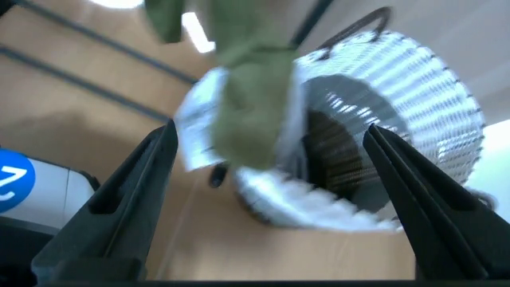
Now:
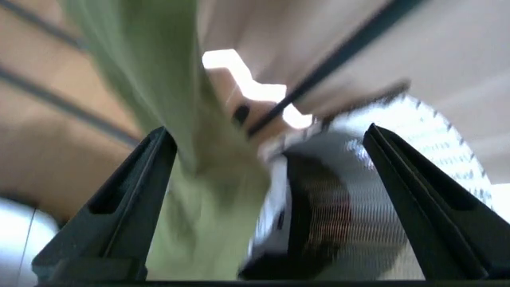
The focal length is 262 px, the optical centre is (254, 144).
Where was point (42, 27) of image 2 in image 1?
[73, 27]
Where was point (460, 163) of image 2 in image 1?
[447, 88]
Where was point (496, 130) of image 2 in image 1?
[480, 68]
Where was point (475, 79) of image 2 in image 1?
[453, 22]
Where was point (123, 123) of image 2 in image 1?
[150, 101]
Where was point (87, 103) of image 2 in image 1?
[117, 87]
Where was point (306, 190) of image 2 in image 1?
[317, 150]
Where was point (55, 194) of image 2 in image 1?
[100, 165]
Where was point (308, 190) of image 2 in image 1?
[319, 150]
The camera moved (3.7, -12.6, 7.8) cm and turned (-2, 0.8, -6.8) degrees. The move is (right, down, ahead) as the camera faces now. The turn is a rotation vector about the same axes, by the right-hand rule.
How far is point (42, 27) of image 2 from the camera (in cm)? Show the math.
In image 1: (73, 27)
Lens distortion: small
With the camera's turn undone = (73, 27) rotated by (2, -0.8, 6.8) degrees = (80, -7)
Disparity in x = 80 - 42 = 38 px
Pixels from centre = 80 - 254 = -174 px
Depth = (focal length * move right - pixels from centre * move ahead) / disparity = (262 * 3.7 - (-174) * 7.8) / 38 = (969.4 - (-1357.2)) / 38 = 2326.6 / 38 = 61.2 cm
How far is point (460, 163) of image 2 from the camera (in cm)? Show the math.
In image 1: (447, 88)
Lens distortion: small
With the camera's turn undone = (447, 88) rotated by (2, -0.8, 6.8) degrees = (448, 102)
Disparity in y = 102 - 163 = -61 px
Pixels from centre = 102 - 144 = -42 px
Depth = (focal length * move down - pixels from centre * move ahead) / disparity = (262 * (-12.6) - (-42) * 7.8) / (-61) = (-3301.2 - (-327.6)) / (-61) = -2973.6 / (-61) = 48.7 cm
